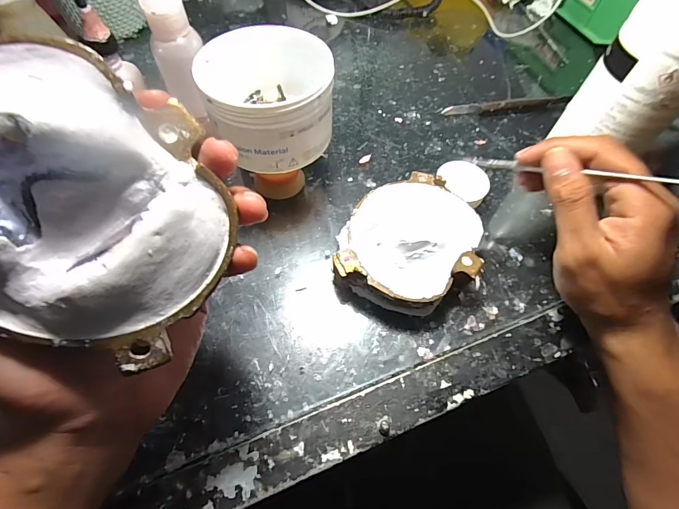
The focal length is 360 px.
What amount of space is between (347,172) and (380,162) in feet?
0.111

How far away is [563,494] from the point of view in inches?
17.34

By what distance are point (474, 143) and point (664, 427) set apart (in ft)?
0.884

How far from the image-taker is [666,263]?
0.675ft

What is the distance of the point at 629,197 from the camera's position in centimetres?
20.3

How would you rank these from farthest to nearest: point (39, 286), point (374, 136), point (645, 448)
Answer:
1. point (374, 136)
2. point (645, 448)
3. point (39, 286)

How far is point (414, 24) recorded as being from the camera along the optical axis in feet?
1.539

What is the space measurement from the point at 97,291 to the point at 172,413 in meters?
0.137

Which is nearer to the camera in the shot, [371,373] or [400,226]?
[371,373]

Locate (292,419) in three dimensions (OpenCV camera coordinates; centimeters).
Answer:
(-3.0, 10.6, 23.1)

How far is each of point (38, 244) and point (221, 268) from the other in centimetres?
6.0

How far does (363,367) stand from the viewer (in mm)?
247

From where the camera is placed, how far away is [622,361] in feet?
0.763

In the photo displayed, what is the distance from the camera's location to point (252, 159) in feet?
0.834

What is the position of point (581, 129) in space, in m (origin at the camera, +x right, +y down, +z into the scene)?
(0.193, -0.099, 0.287)

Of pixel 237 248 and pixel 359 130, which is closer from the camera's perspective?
pixel 237 248

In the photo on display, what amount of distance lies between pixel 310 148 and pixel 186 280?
0.154 meters

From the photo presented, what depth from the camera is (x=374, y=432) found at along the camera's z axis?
0.228m

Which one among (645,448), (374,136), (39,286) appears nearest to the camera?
(39,286)

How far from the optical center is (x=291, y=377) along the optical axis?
9.52 inches

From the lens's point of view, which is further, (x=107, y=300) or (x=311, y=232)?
(x=311, y=232)

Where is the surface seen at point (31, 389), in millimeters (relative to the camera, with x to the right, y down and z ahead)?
(-109, 48, 127)

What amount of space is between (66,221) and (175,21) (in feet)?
0.643
